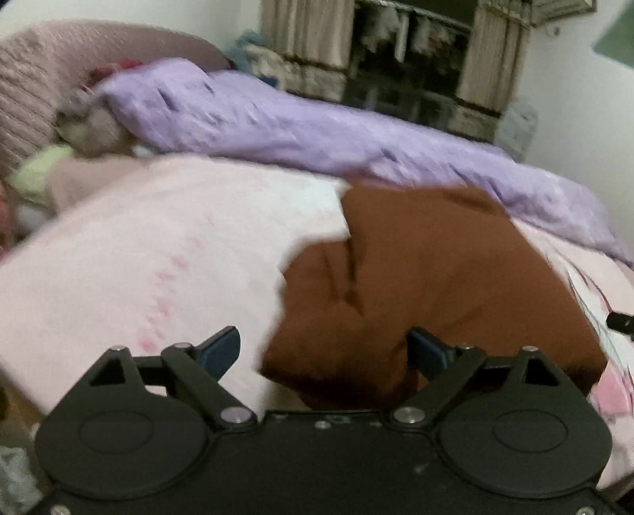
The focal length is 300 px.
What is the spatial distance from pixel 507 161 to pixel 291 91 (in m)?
1.91

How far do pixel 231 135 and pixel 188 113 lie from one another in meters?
0.20

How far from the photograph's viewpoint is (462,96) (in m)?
2.16

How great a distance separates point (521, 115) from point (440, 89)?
115.8cm

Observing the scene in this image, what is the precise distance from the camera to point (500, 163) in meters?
0.82

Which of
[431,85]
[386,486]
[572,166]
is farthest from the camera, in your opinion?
[431,85]

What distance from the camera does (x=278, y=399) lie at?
0.20m

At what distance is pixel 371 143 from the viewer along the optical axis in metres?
0.71

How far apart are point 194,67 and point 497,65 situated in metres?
2.53

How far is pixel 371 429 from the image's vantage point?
5.6 centimetres

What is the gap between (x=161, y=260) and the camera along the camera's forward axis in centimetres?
30.9

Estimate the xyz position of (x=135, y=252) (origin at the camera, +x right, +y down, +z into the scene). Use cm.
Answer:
(-23.3, -0.8, 31.0)

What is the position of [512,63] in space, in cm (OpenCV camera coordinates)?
(172.5, -181.4, 188.5)

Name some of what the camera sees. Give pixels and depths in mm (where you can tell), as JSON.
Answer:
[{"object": "pink bedsheet", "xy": [159, 258], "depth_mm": 312}, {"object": "brown garment", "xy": [428, 277]}, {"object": "rumpled purple blanket", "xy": [317, 131]}]

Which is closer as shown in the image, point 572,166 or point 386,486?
point 386,486

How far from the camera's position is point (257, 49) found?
6.692 feet

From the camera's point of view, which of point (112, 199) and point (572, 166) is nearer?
point (112, 199)

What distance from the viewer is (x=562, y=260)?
0.52m
